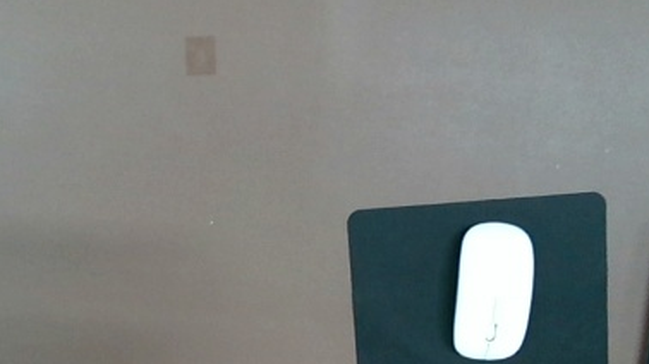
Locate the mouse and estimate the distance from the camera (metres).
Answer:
column 493, row 291, 0.528 meters
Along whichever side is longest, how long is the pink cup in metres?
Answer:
I don't see a pink cup.
